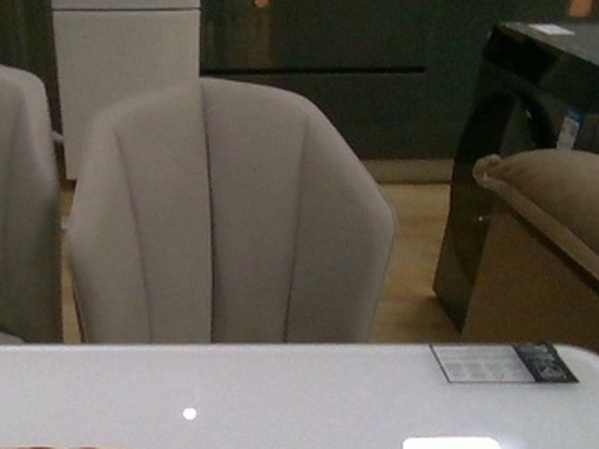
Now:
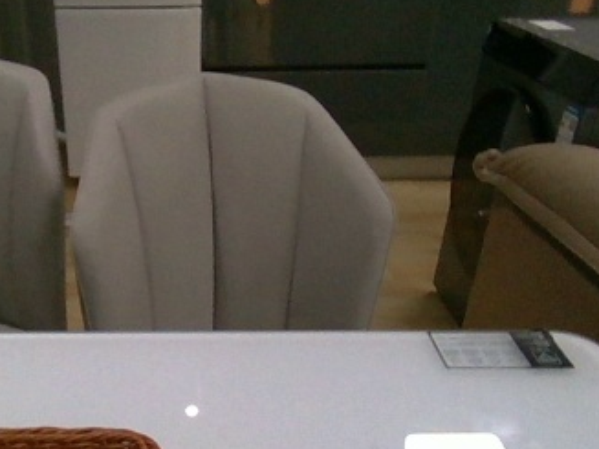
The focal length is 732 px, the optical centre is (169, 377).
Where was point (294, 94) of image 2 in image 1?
[292, 100]
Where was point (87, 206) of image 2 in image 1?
[83, 212]
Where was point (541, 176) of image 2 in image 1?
[542, 183]
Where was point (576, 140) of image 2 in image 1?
[577, 146]
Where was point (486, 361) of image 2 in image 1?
[489, 376]
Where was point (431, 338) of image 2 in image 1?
[433, 351]
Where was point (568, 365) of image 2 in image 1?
[573, 380]
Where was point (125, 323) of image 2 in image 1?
[121, 332]
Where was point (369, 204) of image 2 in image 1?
[369, 212]
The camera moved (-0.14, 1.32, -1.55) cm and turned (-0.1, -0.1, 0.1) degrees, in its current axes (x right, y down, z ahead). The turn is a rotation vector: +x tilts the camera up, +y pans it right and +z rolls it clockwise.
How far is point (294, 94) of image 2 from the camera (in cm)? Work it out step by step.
In image 1: (292, 100)
Lens distortion: small
Without the rotation = (292, 100) rotated by (0.1, 0.1, -0.1) degrees = (293, 98)
Shift in y = 98 - 94 = 4 px, too small to triangulate
Depth ~ 101.9 cm
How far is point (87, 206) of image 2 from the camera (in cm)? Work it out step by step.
In image 1: (83, 212)
Lens distortion: small
Without the rotation = (83, 212) rotated by (0.1, 0.1, -0.1) degrees = (84, 211)
Shift in y = 211 - 206 = 5 px, too small to triangulate
Depth ~ 97.6 cm
